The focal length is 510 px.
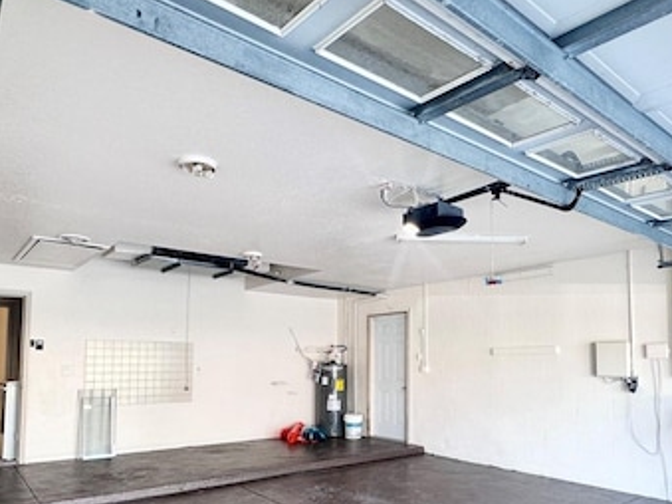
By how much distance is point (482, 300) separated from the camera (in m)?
6.57

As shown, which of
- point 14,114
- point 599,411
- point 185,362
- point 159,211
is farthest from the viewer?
point 185,362

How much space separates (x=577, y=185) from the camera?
10.3 feet

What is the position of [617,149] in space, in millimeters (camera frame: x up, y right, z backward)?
(524, 1506, -2693)

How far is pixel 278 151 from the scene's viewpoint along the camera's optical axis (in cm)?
300

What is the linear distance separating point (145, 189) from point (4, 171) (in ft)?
2.61

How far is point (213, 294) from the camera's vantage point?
7.83m

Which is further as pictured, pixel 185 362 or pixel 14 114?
pixel 185 362

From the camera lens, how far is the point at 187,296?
300 inches

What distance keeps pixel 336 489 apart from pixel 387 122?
13.4ft

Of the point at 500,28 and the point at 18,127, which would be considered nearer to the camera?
the point at 500,28

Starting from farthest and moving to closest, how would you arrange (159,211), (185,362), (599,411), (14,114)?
(185,362), (599,411), (159,211), (14,114)

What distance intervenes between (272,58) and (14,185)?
2.57 meters

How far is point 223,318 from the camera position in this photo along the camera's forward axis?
7.85 meters

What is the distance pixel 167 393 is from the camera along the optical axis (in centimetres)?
717

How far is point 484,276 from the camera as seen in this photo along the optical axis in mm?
6596

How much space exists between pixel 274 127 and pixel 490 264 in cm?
402

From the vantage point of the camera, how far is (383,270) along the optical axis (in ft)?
21.3

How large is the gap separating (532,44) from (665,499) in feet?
15.6

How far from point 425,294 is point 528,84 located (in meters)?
5.54

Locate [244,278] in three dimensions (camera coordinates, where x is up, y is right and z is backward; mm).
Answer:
(-464, -1321, -7743)

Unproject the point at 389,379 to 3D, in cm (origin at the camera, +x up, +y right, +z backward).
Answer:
(-211, 89, -795)
